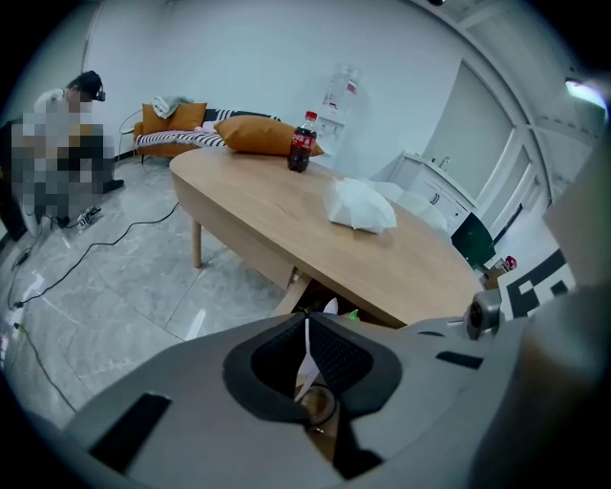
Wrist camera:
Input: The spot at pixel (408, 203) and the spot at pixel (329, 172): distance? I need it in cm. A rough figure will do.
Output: 87 cm
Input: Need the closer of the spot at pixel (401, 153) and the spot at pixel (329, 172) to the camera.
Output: The spot at pixel (329, 172)
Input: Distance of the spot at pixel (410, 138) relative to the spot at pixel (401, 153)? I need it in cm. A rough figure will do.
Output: 20 cm
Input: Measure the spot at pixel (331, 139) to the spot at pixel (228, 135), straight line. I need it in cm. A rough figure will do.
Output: 113 cm
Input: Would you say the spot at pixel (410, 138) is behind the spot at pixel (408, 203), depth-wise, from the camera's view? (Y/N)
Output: Y
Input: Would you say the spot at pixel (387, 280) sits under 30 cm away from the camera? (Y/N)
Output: Y
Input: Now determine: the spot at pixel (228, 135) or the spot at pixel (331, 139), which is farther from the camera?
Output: The spot at pixel (331, 139)
